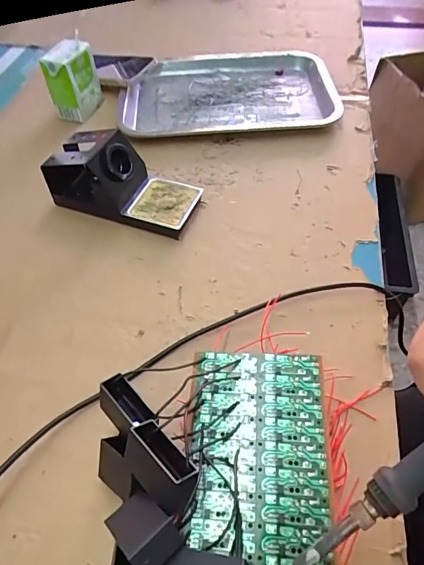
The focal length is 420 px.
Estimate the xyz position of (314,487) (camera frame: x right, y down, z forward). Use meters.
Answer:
(0.064, 0.128, 0.262)

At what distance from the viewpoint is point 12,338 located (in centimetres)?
40.0

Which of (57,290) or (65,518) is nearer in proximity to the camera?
(65,518)

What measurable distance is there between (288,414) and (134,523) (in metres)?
0.12

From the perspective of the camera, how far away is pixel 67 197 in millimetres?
479

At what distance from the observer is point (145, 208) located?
1.532 ft

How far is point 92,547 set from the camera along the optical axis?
290 mm

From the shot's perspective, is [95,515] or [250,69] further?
[250,69]

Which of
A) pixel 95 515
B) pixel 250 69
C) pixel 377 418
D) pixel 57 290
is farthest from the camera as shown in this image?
pixel 250 69

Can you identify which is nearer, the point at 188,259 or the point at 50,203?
the point at 188,259

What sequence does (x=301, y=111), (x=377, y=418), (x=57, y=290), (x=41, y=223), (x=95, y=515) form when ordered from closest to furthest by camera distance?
(x=95, y=515), (x=377, y=418), (x=57, y=290), (x=41, y=223), (x=301, y=111)

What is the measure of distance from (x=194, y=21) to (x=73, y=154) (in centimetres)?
56.7

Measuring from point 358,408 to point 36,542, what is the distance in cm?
25.8

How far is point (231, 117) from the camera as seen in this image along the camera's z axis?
591mm

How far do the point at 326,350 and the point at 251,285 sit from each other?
9.9cm

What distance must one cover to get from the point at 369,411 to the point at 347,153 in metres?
0.34

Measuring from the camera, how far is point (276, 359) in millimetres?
314

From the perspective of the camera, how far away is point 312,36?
69.6 centimetres

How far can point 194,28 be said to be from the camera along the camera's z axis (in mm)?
851

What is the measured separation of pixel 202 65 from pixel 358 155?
29.3cm

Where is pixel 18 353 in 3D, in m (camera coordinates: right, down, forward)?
(-0.179, 0.066, 0.390)

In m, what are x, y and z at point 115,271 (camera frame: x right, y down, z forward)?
(-0.100, -0.012, 0.434)

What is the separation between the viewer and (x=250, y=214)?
476 millimetres
